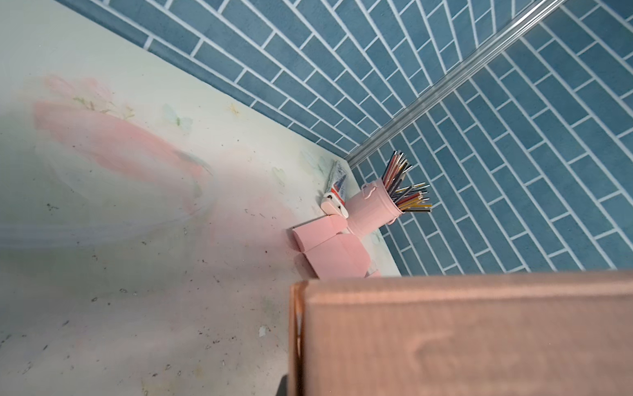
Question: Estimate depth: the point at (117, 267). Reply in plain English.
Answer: The point at (117, 267) has a depth from the camera of 224 mm.

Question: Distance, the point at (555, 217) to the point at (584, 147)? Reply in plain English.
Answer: Between the point at (555, 217) and the point at (584, 147), the distance is 148 mm.

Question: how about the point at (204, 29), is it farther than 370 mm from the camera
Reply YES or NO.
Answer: YES

